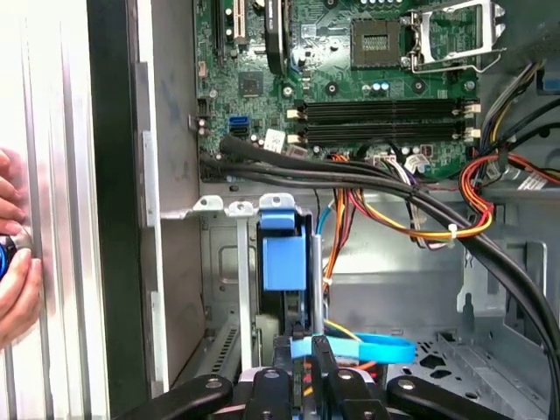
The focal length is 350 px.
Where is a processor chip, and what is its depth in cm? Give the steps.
Position in the image: (376, 48)
Opposite edges: (351, 43), (399, 43)
Size in pixels = 399 − 351 = 48 px
Real size ≈ 4.1 cm
Distance from the camera = focal length × real size ÷ size in pixels = 350 × 4.1 ÷ 48 = 29.9 cm
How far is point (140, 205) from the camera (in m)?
0.161
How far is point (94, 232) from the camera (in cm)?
33.9
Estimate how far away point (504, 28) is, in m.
0.268
